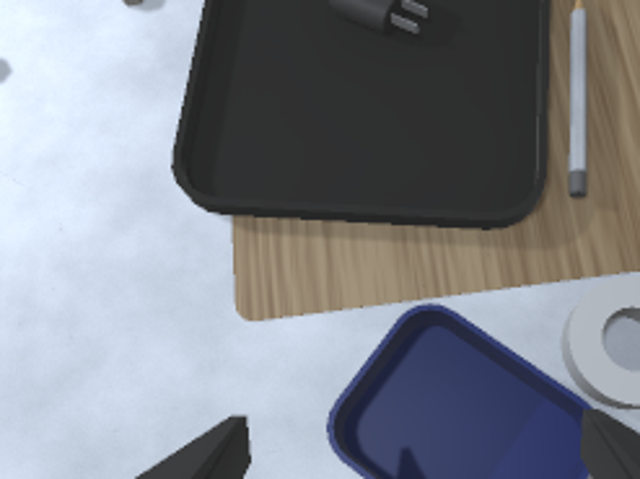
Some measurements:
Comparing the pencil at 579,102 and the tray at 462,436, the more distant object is the pencil.
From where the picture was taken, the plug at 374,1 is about 14.3 in away.
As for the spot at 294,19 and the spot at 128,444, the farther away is the spot at 294,19.
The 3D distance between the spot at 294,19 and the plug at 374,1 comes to 2.1 in.
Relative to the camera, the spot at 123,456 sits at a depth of 12.2 in.
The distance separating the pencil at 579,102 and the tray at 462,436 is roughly 7.7 in.
